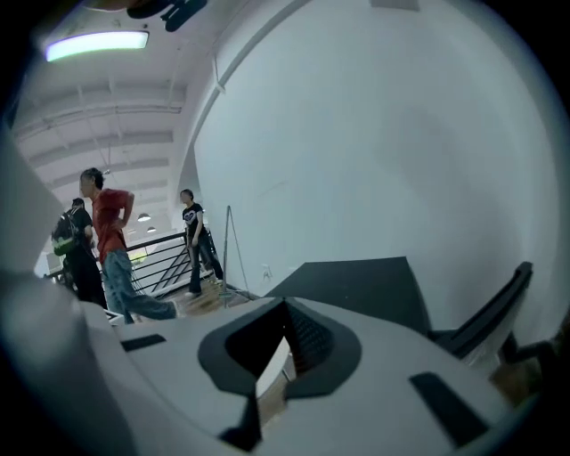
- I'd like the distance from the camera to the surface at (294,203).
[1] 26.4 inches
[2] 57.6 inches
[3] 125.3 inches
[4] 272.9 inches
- 1
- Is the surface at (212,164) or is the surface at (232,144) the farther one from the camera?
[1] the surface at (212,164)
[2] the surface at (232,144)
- 1
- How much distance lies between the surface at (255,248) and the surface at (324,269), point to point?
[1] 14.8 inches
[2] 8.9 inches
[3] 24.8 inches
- 3
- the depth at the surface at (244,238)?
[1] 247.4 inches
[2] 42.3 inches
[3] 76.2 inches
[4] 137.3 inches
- 2
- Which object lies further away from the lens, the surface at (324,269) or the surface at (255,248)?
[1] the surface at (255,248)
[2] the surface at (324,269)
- 1
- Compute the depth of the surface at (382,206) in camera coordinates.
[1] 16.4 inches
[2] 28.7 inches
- 1
